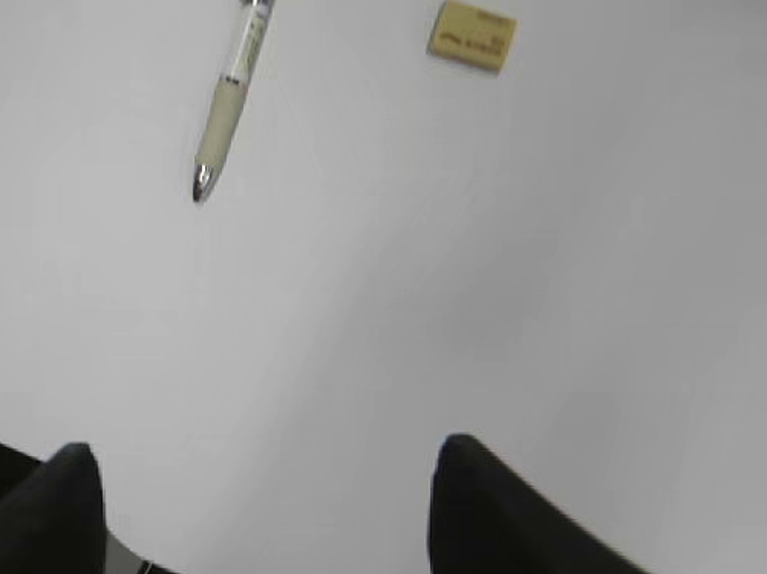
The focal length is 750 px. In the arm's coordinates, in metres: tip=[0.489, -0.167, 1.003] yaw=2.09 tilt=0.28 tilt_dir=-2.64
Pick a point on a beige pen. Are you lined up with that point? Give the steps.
Beige pen: pixel (231, 98)
Where the gripper would land: (260, 322)
Offset right in the picture: about -0.012 m
Offset up in the picture: about 0.096 m
Picture right, in the arm's axes = (cos(yaw), sin(yaw)) = (cos(2.09), sin(2.09)) = (-0.496, 0.868)
Picture up, in the arm's axes = (-sin(yaw), cos(yaw)) = (-0.868, -0.496)
Move = offset right * picture right + offset up * picture up = -0.012 * (-0.496, 0.868) + 0.096 * (-0.868, -0.496) = (-0.077, -0.058) m
Target = tip + move = (0.489, -0.167) + (-0.077, -0.058) = (0.412, -0.225) m
Length of the move = sqrt((-0.077)^2 + (-0.058)^2) = 0.096 m
Lined up (within 0.02 m)? 0.096 >= 0.02, so no
